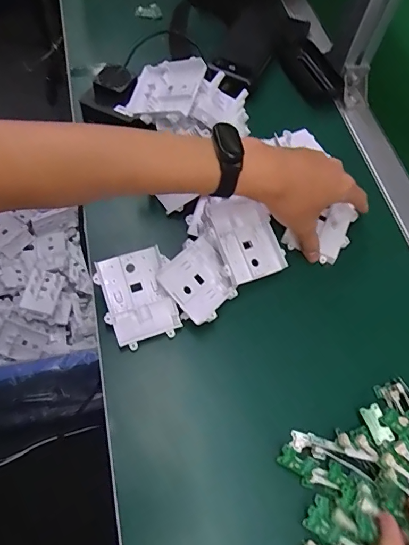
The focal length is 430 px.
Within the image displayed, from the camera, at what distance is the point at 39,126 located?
0.299 metres

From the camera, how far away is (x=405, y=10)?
1208mm

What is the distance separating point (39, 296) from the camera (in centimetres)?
75.2

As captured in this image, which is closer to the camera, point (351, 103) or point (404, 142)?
point (351, 103)

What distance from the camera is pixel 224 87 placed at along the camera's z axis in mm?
575

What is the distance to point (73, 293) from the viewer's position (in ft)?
2.570

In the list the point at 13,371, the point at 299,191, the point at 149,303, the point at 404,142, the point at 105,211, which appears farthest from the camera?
the point at 404,142

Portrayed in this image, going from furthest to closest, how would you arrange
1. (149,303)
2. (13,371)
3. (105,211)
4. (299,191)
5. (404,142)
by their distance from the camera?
1. (404,142)
2. (13,371)
3. (105,211)
4. (149,303)
5. (299,191)

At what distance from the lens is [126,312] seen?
0.395 metres

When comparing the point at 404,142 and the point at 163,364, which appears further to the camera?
the point at 404,142

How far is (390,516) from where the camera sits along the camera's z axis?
318mm

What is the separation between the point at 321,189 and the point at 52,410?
1.763 feet

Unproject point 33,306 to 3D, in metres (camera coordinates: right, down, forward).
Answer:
(-0.299, 0.060, 0.744)

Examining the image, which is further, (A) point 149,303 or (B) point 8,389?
(B) point 8,389

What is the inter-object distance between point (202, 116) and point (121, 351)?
0.244 meters

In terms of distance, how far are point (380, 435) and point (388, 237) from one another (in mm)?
229

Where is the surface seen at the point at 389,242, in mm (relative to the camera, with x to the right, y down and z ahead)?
(212, -34, 490)

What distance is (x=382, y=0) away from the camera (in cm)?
47.5

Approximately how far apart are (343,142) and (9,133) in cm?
46.9

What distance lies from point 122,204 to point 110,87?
149mm

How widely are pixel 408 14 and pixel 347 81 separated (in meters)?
0.911

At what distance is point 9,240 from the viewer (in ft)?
2.559

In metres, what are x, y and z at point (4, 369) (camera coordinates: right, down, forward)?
(-0.250, 0.120, 0.531)
